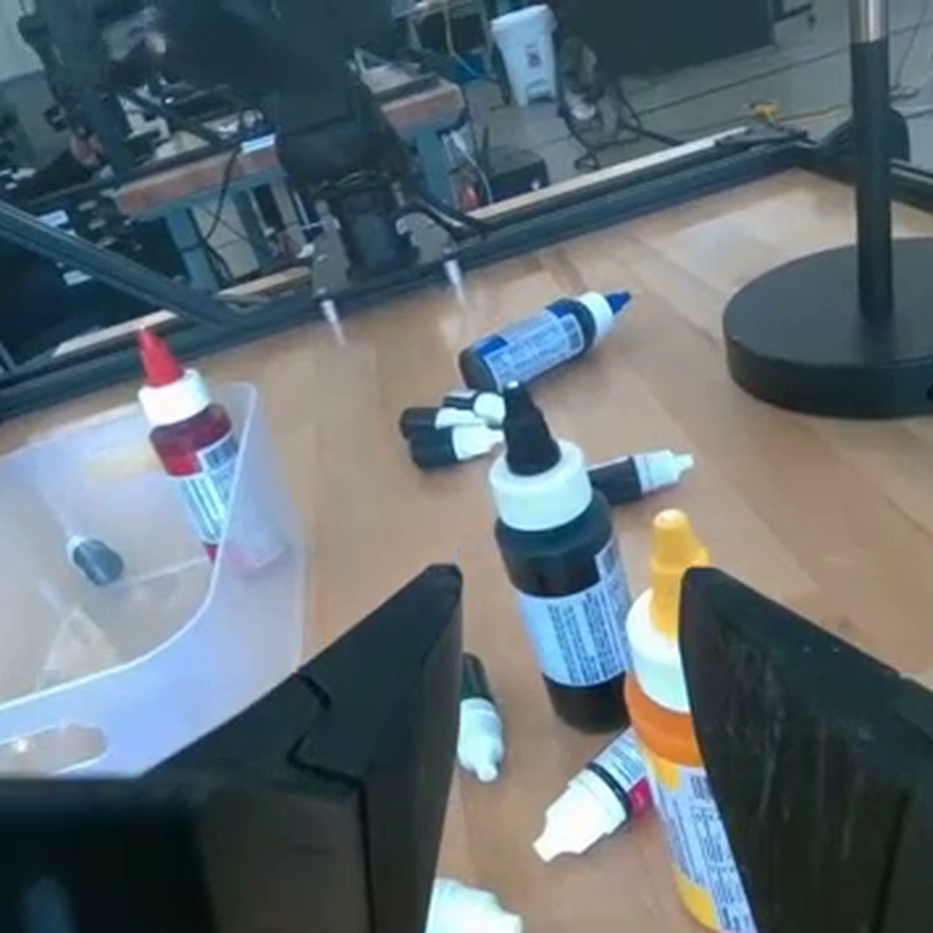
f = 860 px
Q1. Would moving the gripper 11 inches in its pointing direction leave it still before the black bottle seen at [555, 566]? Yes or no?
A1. No

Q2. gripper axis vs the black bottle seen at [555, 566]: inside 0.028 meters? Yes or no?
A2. No

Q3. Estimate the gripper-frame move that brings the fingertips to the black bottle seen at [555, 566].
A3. 0.2 inches right; 2.0 inches down; 4.7 inches forward

